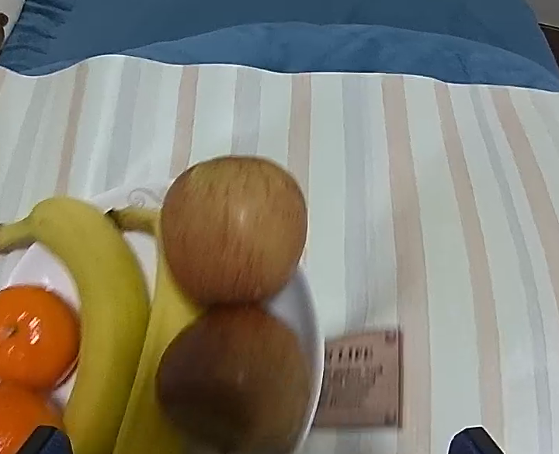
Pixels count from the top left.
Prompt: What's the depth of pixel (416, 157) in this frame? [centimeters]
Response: 27.3 centimeters.

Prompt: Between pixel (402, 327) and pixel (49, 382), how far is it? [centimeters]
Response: About 17.6 centimeters.

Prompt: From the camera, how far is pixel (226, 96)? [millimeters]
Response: Depth: 303 millimeters.

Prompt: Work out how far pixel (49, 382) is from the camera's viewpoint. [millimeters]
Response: It's about 214 millimeters away.

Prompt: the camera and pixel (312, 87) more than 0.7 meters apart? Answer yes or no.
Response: No.

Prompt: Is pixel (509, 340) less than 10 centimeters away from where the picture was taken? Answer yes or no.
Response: No.

